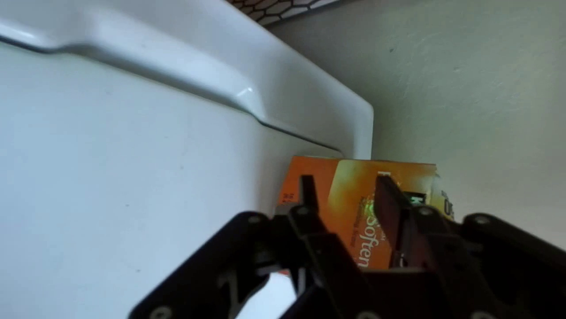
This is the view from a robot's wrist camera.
Q: Which is further off, point (106, 61) or point (432, 64)?
A) point (432, 64)
B) point (106, 61)
A: A) point (432, 64)
Q: I'd like the distance from the camera to point (510, 163).
A) 45 centimetres
B) 25 centimetres
A: A) 45 centimetres
Q: How far into the scene is point (346, 20), counting from the camera?
A) 58 centimetres
B) 32 centimetres
C) 106 centimetres
D) 17 centimetres
A: A) 58 centimetres
Q: Out of point (142, 239) and point (231, 207), which is closer in?
A) point (142, 239)
B) point (231, 207)
A: A) point (142, 239)
Q: distance camera point (392, 234)
A) 15 centimetres
B) 8 centimetres
C) 26 centimetres
D) 45 centimetres
A: A) 15 centimetres
